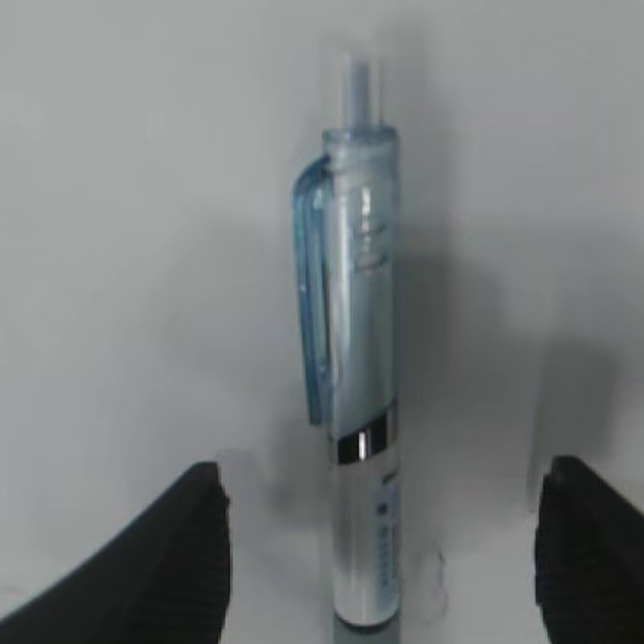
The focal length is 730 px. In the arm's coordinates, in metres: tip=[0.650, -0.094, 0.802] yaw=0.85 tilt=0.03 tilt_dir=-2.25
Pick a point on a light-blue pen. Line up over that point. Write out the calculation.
Light-blue pen: pixel (361, 432)
Spot straight below the gripper: (378, 481)
Gap right in the picture ≈ -0.003 m
Gap up in the picture ≈ 0.011 m
Picture right, in the arm's axes = (cos(yaw), sin(yaw)) = (cos(0.85), sin(0.85)) = (0.660, 0.751)
Picture up, in the arm's axes = (-sin(yaw), cos(yaw)) = (-0.751, 0.660)
Move = gap right * picture right + gap up * picture up = -0.003 * (0.660, 0.751) + 0.011 * (-0.751, 0.660) = (-0.010, 0.005) m
Target = tip + move = (0.650, -0.094) + (-0.010, 0.005) = (0.640, -0.089) m
Distance to move = sqrt((-0.010)^2 + 0.005^2) = 0.011 m
Already lined up (within 0.02 m)? 0.011 < 0.02, so yes
